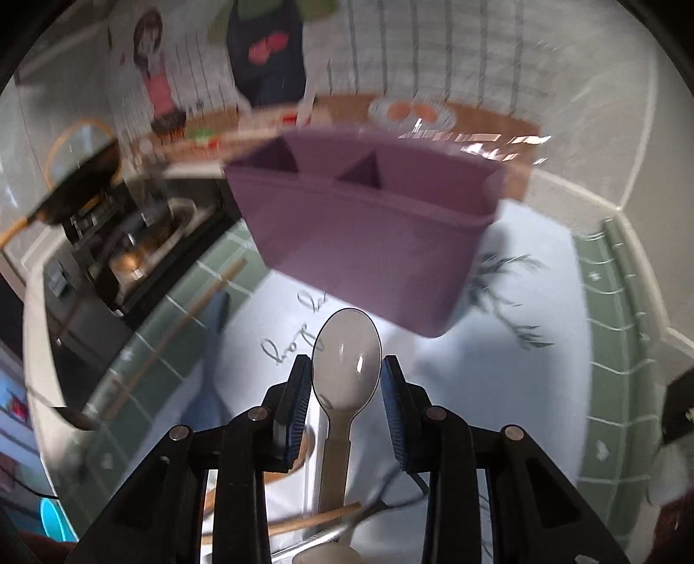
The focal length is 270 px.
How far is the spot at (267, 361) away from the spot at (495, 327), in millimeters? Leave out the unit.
174
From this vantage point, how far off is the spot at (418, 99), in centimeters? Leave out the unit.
26.1
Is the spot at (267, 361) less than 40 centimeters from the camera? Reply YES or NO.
YES
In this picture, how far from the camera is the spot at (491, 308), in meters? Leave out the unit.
0.194
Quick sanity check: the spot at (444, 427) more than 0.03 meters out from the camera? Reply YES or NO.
YES
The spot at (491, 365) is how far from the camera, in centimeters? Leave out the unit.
16.4
